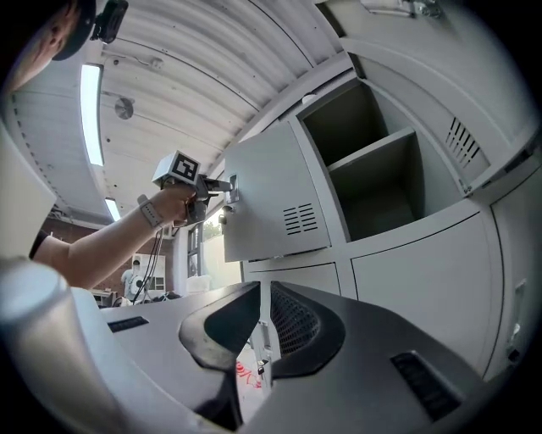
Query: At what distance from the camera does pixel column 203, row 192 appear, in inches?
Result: Looks like 10.8 inches.
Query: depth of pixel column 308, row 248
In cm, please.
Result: About 26.7 centimeters from the camera.
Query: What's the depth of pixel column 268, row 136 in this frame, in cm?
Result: Depth: 41.3 centimeters.
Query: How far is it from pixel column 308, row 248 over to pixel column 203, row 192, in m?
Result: About 0.268 meters.
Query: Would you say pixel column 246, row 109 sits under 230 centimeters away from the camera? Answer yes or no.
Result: Yes.
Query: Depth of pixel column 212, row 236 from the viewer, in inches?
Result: It's 94.3 inches away.
